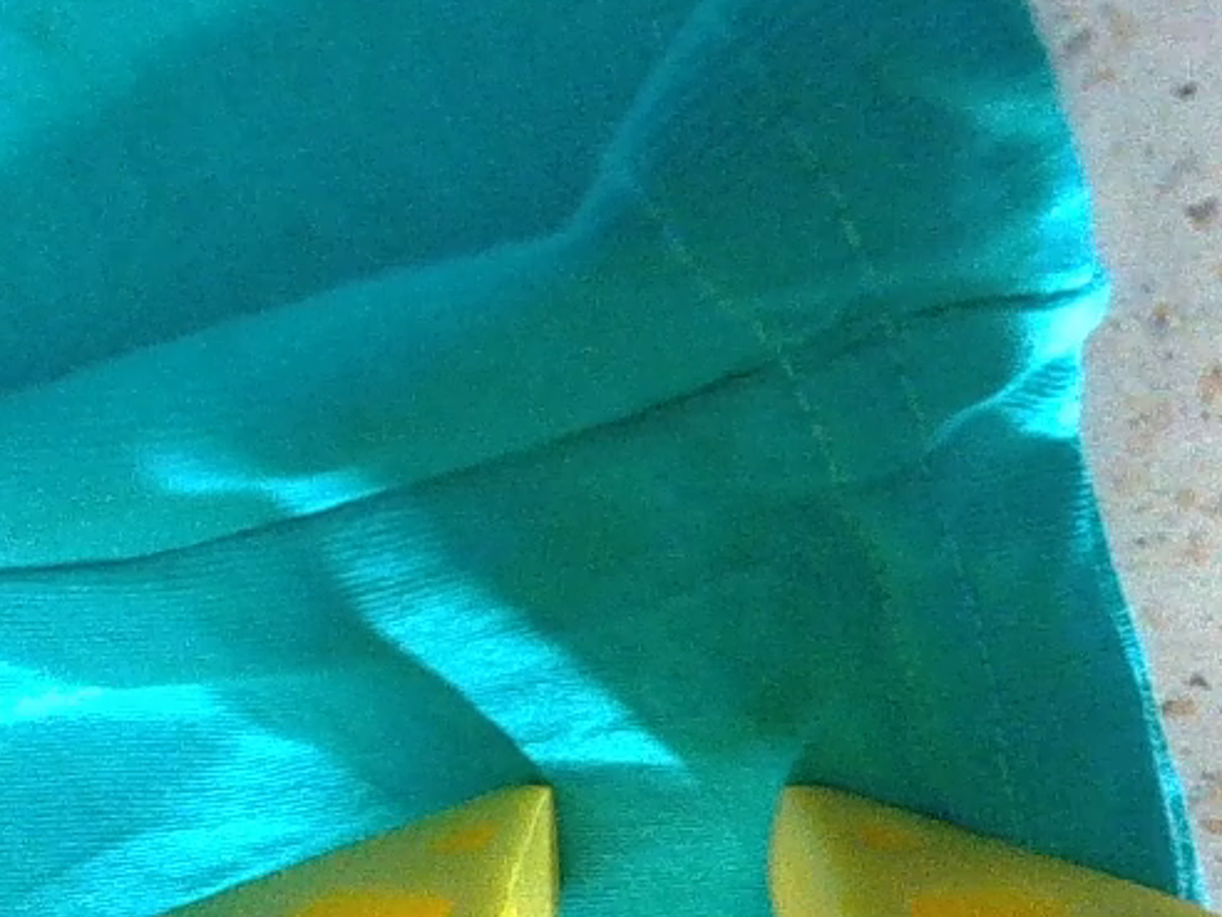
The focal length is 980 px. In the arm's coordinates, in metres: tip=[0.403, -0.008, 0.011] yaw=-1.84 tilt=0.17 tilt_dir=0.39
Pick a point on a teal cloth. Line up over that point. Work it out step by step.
Teal cloth: pixel (473, 331)
Where the gripper would land: (672, 826)
Offset right in the picture ≈ -0.015 m
Offset up in the picture ≈ 0.049 m
Picture right, in the arm's axes = (cos(yaw), sin(yaw)) = (cos(-1.84), sin(-1.84)) = (-0.266, -0.964)
Picture up, in the arm's axes = (-sin(yaw), cos(yaw)) = (0.964, -0.266)
Move = offset right · picture right + offset up · picture up = -0.015 · (-0.266, -0.964) + 0.049 · (0.964, -0.266) = (0.051, 0.001) m
Target = tip + move = (0.403, -0.008) + (0.051, 0.001) = (0.454, -0.007) m
Length of the move = √(0.051² + 0.001²) = 0.051 m
Lined up already (within 0.02 m)? 0.051 ≥ 0.02, so no
